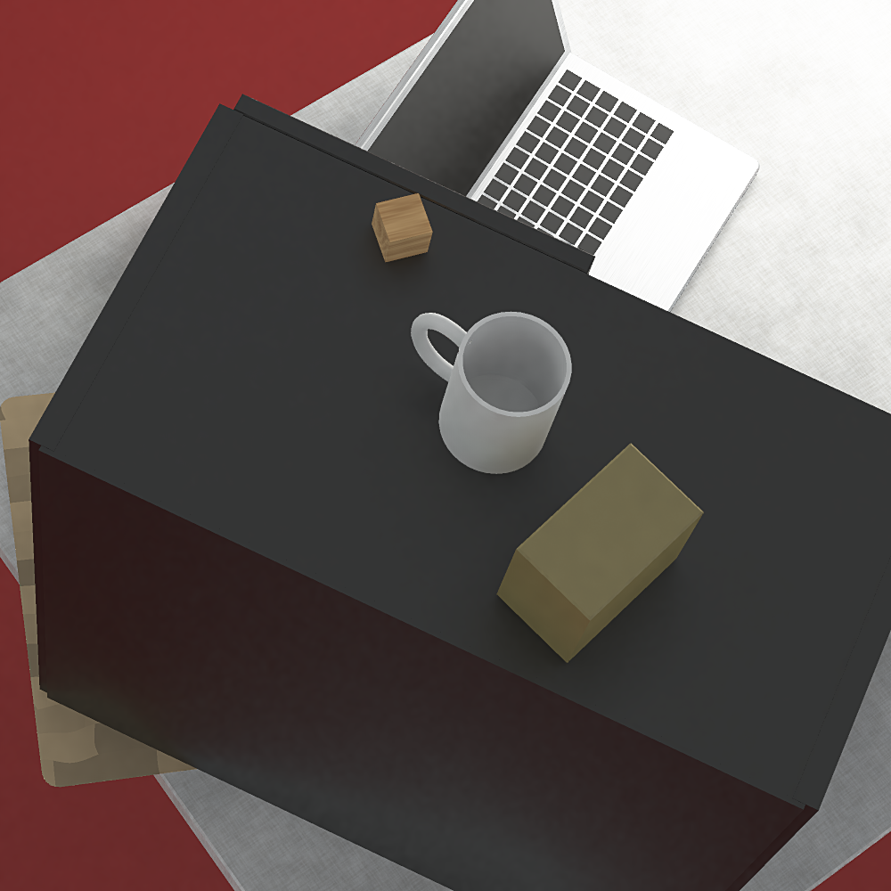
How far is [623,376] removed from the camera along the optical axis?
1728 millimetres

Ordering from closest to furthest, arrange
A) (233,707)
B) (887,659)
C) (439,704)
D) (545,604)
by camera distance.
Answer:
(545,604) → (439,704) → (233,707) → (887,659)

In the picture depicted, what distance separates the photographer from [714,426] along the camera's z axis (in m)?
1.722

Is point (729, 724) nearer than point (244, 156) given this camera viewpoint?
Yes

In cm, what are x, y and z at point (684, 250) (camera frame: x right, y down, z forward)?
(20.9, -17.0, 234.5)

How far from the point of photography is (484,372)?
5.603 feet

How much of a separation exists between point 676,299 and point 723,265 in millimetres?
63

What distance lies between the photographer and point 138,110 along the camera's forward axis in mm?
3057

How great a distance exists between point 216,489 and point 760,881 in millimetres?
704

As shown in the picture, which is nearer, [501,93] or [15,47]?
[501,93]

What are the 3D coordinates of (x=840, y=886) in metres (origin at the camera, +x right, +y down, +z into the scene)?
(0.413, 0.461, 2.812)

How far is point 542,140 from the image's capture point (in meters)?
2.369

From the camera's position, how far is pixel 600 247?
2.336 meters

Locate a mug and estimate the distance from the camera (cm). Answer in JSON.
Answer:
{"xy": [504, 379], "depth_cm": 171.2}

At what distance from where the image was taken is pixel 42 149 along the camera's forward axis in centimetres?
302.3

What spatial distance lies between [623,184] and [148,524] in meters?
0.805

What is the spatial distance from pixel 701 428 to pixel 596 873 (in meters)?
0.377

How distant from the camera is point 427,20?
10.335 ft
